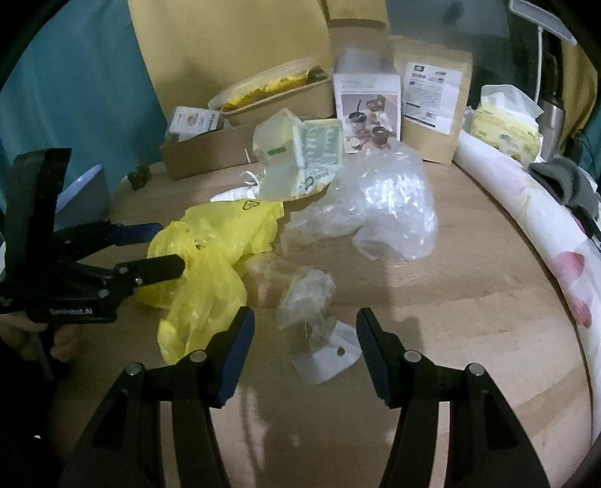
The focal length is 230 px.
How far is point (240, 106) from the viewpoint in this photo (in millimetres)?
260

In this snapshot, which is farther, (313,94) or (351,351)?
(313,94)

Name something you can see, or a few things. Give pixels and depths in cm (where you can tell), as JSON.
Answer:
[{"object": "tabletop", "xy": [451, 300], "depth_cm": 14.7}, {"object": "small clear wrapper", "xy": [308, 297]}]

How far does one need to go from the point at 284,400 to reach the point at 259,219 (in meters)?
0.131

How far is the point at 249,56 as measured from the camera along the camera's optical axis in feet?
0.885

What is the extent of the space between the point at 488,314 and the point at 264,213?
197 mm

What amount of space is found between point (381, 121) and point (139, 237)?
33.0cm

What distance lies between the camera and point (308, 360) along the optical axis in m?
0.136

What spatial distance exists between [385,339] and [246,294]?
0.098 m

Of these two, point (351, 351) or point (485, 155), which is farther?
point (485, 155)

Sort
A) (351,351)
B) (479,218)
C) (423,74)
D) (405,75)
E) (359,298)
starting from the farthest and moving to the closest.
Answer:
(405,75) → (423,74) → (479,218) → (359,298) → (351,351)

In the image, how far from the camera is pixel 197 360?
2.79 inches

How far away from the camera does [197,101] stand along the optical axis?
0.332 m

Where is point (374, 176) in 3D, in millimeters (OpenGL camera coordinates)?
(50, 53, -153)

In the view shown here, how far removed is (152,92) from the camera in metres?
0.309

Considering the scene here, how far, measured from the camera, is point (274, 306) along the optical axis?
0.167 m

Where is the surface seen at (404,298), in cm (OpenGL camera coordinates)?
(7.4, -3.6, -15.6)

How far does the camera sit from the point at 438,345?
127mm
